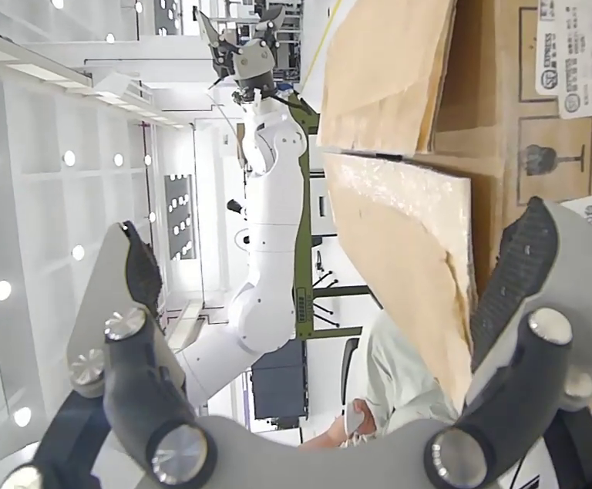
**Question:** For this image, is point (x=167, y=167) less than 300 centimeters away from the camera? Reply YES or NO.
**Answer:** NO

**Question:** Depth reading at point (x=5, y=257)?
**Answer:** approximately 508 centimeters

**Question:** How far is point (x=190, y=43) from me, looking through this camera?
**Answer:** approximately 588 centimeters

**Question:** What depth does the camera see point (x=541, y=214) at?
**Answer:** approximately 9 centimeters

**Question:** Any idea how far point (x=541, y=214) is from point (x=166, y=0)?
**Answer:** approximately 790 centimeters

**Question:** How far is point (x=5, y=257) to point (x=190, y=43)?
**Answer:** approximately 411 centimeters

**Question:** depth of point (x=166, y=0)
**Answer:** approximately 625 centimeters

